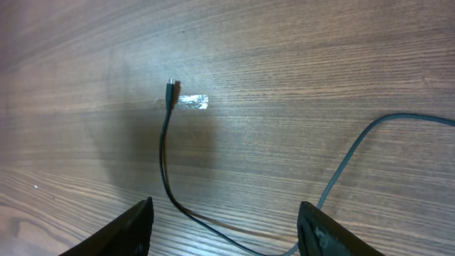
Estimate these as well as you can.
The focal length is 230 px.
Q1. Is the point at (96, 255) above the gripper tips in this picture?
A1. no

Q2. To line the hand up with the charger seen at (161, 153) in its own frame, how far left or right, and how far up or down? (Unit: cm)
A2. 8.8 centimetres left, 9.4 centimetres down

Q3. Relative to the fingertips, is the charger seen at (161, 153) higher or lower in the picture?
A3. higher

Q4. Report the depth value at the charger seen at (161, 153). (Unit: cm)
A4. 31.7 centimetres

